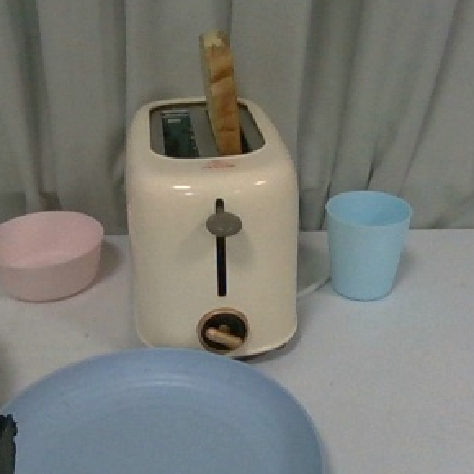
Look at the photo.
(1) Determine the length of the toaster. Report lengths in cm.
Solution: 18.7
(2) Ignore everything else; how wide is the toaster in cm?
Solution: 12.5
(3) How far is the toaster seen at (213, 219) to the blue plate seen at (170, 468) in cm?
Solution: 16.9
(4) Distance of the blue plate from the lens in cm?
Solution: 42.9
